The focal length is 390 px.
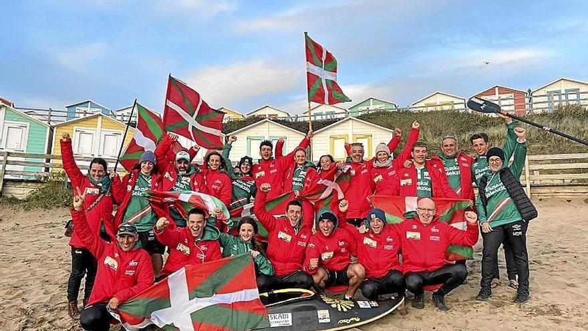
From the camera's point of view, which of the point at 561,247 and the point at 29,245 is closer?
the point at 561,247

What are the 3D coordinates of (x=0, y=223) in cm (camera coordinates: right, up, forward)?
(-950, -186, 1277)

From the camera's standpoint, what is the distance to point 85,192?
5195mm

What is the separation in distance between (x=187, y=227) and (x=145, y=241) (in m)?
0.68

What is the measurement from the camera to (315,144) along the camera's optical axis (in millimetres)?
28266

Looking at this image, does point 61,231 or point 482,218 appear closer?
point 482,218

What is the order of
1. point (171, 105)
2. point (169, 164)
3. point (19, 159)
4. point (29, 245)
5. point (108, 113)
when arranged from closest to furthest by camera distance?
point (169, 164)
point (171, 105)
point (29, 245)
point (19, 159)
point (108, 113)

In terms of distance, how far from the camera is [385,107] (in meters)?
41.0

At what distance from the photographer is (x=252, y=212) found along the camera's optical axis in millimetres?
6805

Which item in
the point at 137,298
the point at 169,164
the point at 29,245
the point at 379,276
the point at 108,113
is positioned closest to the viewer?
the point at 137,298

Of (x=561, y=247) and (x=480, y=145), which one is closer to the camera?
(x=480, y=145)

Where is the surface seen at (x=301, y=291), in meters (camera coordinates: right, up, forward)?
(0.09, -1.59, 5.00)

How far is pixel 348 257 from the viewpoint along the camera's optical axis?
5504 millimetres

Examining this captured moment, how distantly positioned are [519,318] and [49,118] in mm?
28775

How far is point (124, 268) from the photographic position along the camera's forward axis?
14.6 ft

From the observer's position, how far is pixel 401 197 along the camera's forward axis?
599cm

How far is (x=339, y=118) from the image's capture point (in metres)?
36.3

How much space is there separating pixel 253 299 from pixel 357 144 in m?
3.32

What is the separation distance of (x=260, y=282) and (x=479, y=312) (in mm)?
2775

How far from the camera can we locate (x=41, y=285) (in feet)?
21.3

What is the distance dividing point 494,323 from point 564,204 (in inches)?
453

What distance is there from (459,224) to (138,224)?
4.56 metres

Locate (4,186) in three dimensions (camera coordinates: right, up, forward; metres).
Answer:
(-10.82, -0.80, 14.75)
